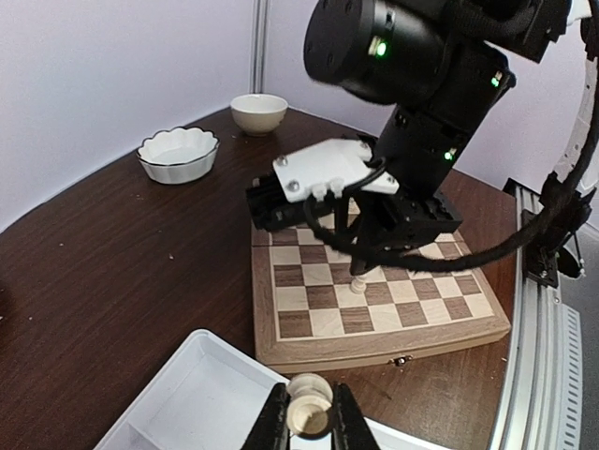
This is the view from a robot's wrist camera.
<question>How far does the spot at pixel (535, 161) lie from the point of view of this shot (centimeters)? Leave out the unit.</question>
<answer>56.4</answer>
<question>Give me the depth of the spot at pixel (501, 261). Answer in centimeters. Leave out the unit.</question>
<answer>42.1</answer>
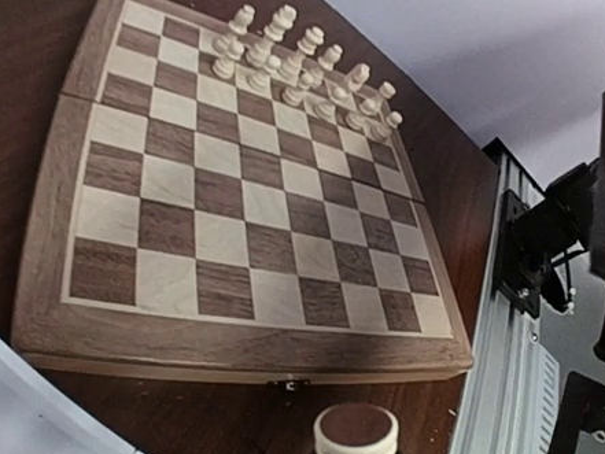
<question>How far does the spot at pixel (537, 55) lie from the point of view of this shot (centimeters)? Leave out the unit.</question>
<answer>55.9</answer>
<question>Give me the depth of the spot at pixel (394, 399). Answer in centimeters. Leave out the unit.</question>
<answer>27.9</answer>
